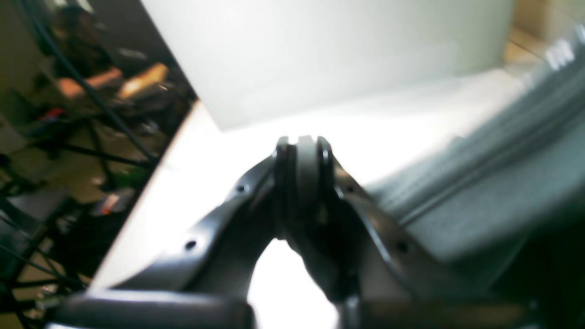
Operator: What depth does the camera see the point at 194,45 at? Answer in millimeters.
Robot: 575 millimeters
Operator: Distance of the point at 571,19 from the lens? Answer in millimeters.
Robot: 521 millimeters
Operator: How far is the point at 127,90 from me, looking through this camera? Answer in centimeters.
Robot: 92.0 centimeters
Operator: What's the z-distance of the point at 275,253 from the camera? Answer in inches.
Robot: 16.2 inches
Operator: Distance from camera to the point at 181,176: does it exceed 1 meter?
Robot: no
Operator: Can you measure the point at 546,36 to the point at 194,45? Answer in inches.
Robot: 33.5 inches
